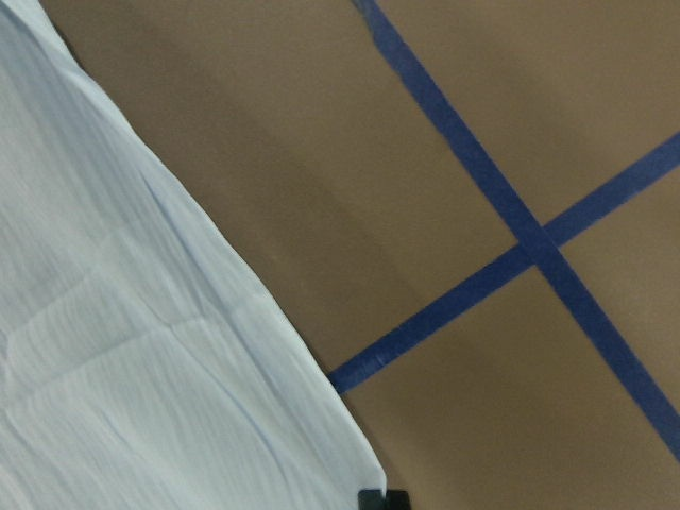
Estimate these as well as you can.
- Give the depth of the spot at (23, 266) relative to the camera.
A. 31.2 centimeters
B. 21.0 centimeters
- B
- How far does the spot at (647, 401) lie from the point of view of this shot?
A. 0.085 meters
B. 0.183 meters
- B
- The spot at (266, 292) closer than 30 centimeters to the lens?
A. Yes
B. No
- A
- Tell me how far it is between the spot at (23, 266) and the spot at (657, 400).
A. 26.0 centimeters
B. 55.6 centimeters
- A
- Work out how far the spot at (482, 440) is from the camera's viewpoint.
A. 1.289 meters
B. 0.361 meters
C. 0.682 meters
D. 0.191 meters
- D
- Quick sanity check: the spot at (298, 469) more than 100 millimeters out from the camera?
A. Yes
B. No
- A
